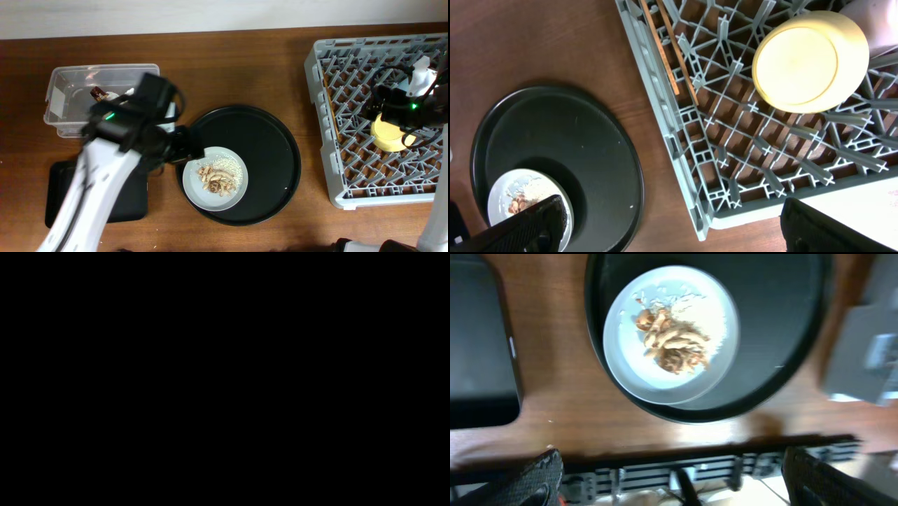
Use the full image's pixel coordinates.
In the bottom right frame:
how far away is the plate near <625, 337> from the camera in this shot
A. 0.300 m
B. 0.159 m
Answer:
A
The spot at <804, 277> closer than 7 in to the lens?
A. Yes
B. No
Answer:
B
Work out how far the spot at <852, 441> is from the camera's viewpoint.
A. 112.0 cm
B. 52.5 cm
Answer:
B
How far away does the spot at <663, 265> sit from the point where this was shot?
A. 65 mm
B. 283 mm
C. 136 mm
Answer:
B
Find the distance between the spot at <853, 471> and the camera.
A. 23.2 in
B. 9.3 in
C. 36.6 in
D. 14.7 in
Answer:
A
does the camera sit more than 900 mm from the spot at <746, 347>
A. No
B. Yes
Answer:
A
